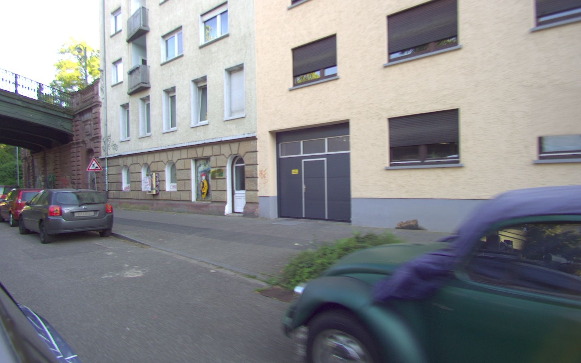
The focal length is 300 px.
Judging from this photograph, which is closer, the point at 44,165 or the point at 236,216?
the point at 236,216

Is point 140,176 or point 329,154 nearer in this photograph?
point 329,154

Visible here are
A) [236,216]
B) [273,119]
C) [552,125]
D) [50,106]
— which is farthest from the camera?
[50,106]

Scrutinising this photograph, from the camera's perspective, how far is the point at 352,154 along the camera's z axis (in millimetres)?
9377

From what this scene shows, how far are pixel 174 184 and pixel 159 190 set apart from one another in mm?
909

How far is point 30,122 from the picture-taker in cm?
1797

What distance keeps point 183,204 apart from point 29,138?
838 inches

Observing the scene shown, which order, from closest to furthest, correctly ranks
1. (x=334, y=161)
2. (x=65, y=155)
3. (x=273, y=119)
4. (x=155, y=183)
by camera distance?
(x=334, y=161) → (x=273, y=119) → (x=155, y=183) → (x=65, y=155)

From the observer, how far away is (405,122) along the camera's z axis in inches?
315

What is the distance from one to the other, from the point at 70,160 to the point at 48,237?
17477 mm

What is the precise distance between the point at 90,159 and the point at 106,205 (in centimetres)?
1482

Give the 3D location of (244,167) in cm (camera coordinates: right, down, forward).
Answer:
(-165, -49, 1202)

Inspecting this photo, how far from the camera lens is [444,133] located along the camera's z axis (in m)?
7.47

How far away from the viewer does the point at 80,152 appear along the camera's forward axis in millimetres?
20999

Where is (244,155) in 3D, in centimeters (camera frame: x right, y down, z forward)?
(-157, -90, 1146)

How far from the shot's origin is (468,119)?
707 cm

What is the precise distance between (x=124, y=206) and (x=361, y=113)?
1423cm

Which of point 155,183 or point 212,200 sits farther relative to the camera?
point 155,183

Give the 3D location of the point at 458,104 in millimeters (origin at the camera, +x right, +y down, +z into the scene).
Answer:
(4114, -1749, 7191)

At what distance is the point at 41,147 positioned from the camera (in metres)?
26.7

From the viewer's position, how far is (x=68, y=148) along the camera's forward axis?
2255 cm

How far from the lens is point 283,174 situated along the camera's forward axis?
36.0ft

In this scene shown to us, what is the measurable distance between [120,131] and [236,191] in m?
9.55
